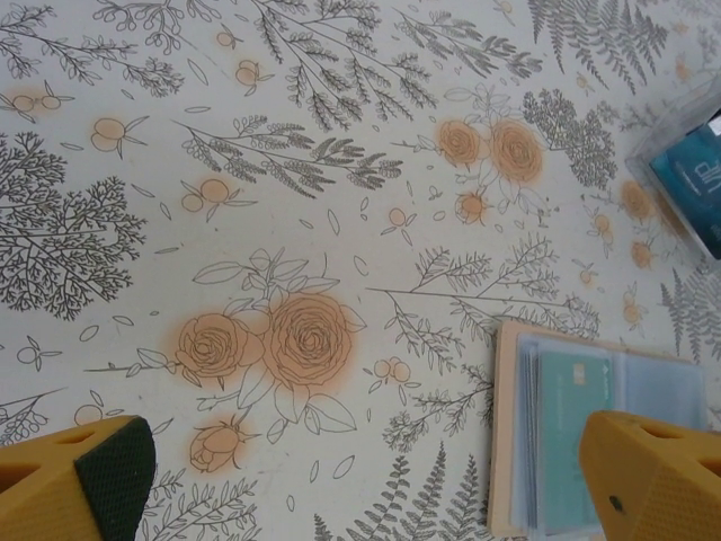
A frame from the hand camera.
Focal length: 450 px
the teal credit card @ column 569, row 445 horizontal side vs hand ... right
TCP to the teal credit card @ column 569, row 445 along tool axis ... 0.101 m
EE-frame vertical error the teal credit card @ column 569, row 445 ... 0.110 m down
